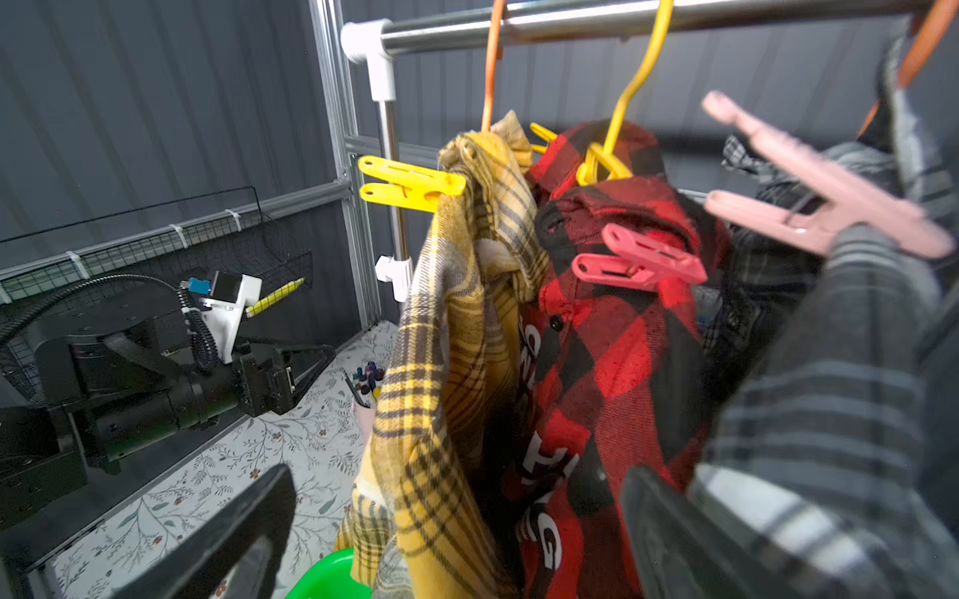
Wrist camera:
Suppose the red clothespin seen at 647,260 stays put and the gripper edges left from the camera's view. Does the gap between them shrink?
no
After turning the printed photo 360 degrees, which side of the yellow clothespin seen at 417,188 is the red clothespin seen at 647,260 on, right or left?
right
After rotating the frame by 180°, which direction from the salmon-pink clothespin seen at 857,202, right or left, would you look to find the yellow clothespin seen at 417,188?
right
